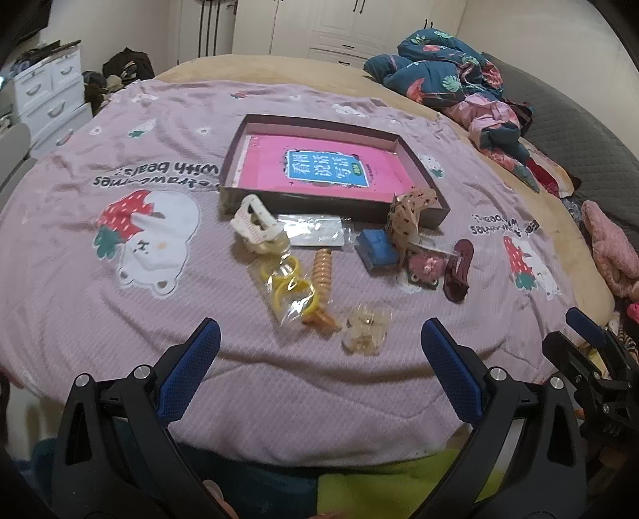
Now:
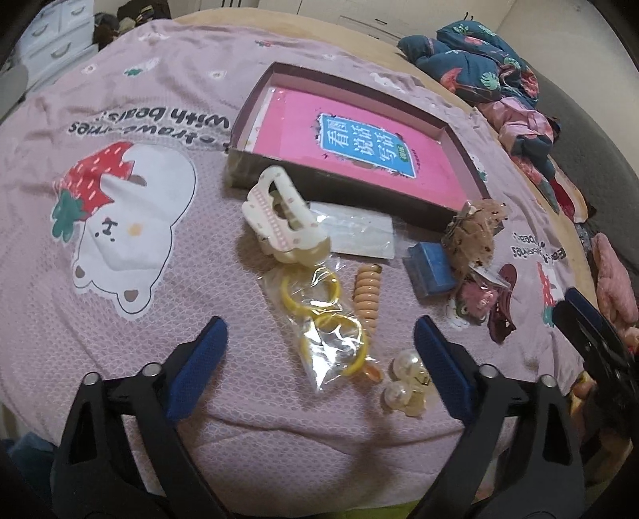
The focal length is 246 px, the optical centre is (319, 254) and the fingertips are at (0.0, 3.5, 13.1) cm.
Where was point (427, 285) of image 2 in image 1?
[371, 260]
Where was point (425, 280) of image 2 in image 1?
[370, 256]
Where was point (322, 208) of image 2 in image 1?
[286, 217]
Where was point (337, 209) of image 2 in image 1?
[297, 217]
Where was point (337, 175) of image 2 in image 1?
[299, 194]
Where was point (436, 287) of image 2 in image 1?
[377, 259]
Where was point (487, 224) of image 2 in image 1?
[410, 204]
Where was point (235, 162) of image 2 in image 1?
[224, 196]
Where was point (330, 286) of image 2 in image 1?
[292, 265]
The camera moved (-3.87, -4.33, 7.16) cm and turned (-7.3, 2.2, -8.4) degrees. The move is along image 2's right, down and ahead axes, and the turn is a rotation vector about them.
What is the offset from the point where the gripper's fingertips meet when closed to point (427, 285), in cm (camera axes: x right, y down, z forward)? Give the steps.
In image 1: (371, 260)
Lens distortion: too large to triangulate
Depth ≈ 17.5 cm
Right of the camera ≈ 8.3 cm
Down from the camera ≈ 2.4 cm
Offset = (right, down, depth) − fingertips = (8.3, 2.4, 17.5) − (0.0, 3.5, 13.1) = (8.3, -1.1, 4.4) cm
Would the fingertips close on that exact spot? no
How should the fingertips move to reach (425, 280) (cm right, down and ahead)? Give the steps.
In image 1: (370, 256)
Lens distortion: too large to triangulate
Depth ≈ 17.7 cm
Right of the camera ≈ 8.2 cm
Down from the camera ≈ 2.0 cm
Offset = (right, down, depth) − fingertips = (8.2, 2.0, 17.7) − (0.0, 3.5, 13.1) = (8.2, -1.5, 4.6) cm
Would the fingertips close on that exact spot? no
